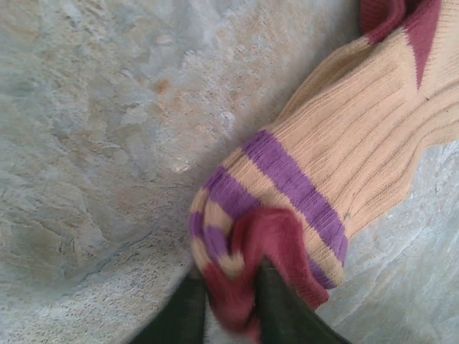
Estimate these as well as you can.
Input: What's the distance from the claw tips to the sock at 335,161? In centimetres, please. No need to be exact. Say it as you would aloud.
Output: seven centimetres
